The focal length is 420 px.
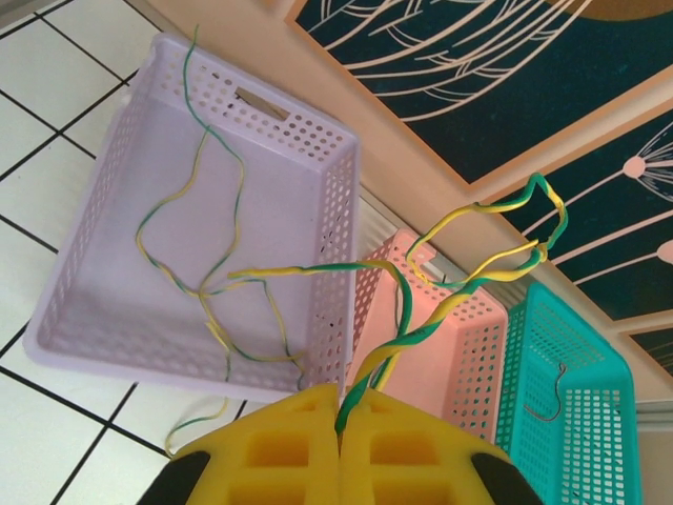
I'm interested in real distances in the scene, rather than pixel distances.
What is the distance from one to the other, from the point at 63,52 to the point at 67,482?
16.46 inches

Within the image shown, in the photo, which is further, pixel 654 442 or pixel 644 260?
pixel 654 442

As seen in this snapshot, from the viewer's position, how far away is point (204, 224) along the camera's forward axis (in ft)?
1.50

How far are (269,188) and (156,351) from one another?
0.767ft

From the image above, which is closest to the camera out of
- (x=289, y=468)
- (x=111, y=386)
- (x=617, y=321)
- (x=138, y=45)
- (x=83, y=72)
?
(x=289, y=468)

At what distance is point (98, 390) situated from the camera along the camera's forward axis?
354 millimetres

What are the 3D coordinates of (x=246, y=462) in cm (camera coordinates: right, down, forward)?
(-1.4, 3.3, 6.6)

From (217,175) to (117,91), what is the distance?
0.456ft

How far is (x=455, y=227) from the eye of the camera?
64.2 cm

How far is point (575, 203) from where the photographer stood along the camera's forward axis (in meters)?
0.54

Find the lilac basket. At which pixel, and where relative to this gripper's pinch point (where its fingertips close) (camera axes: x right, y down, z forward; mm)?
(90,221), offset (-216, -64, 270)

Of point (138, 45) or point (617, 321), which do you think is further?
point (617, 321)

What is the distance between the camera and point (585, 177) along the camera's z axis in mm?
503

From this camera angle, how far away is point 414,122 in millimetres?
533

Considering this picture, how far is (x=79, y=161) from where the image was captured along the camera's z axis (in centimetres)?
40.9

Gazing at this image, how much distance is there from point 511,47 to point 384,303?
1.084 feet

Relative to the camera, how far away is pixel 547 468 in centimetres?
62.4

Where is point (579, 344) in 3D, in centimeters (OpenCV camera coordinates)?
(38.8, 14.2, 65.2)

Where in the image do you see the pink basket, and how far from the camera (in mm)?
(468, 357), 573 mm
